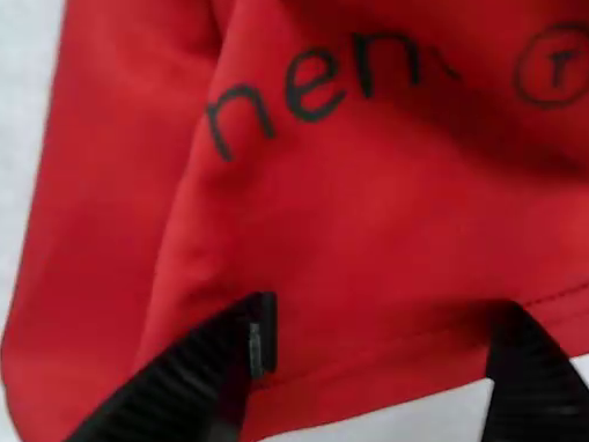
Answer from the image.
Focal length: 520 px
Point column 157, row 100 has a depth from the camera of 115 mm.
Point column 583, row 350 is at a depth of 124 mm.
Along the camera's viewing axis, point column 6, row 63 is 114 mm out.
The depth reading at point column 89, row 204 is 122 mm.
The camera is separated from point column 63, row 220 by 123 mm.
